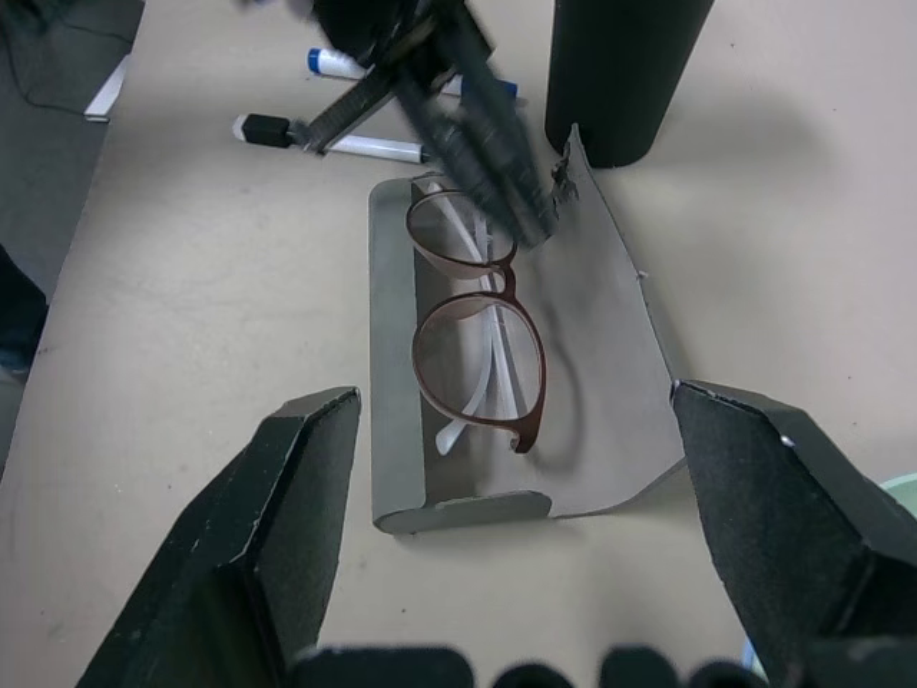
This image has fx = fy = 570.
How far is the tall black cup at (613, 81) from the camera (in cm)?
25.4
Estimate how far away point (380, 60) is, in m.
0.178
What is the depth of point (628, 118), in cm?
25.5
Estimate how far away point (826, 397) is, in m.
0.210
